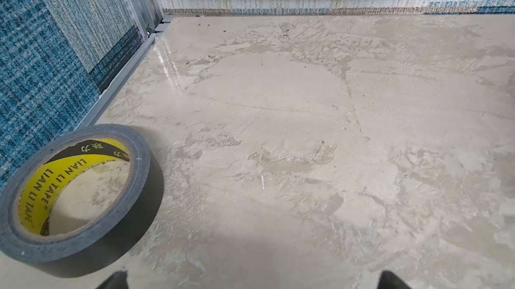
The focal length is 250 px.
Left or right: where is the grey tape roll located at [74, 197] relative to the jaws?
left
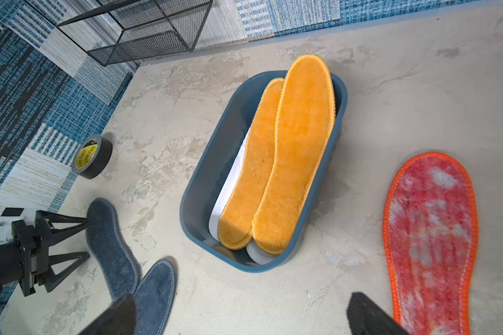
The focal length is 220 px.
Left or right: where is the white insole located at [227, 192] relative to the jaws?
left
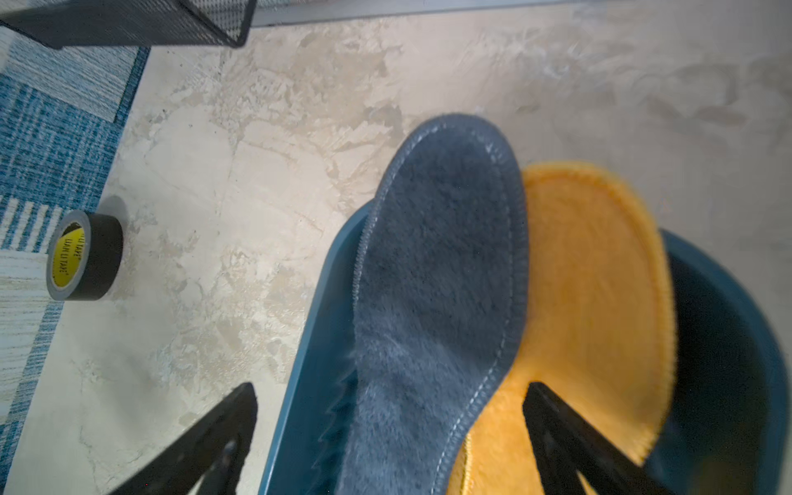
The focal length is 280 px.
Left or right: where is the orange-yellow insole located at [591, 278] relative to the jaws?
right
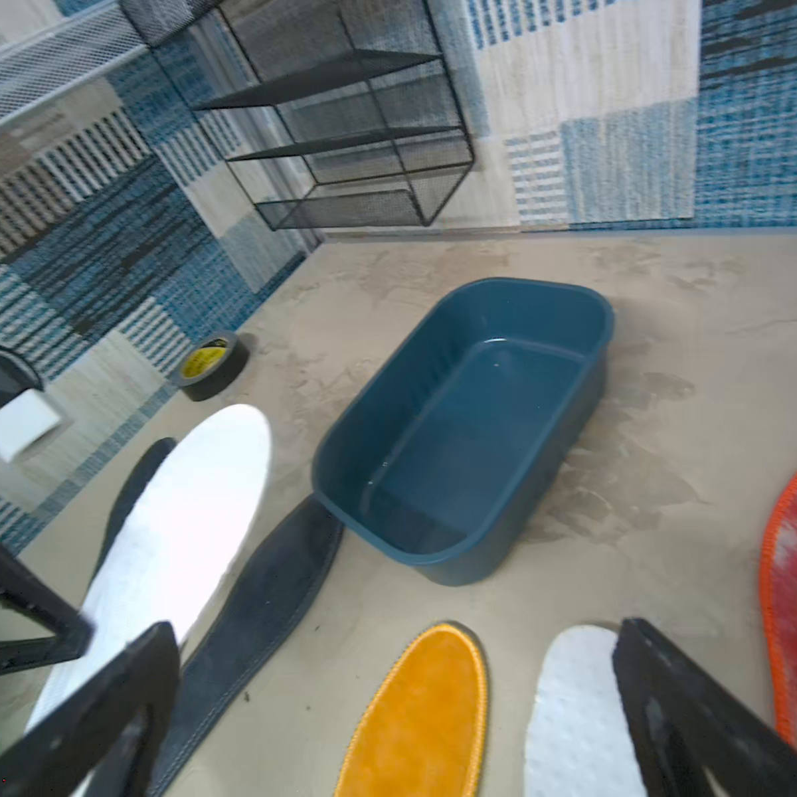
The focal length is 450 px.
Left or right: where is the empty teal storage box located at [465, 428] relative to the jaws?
right
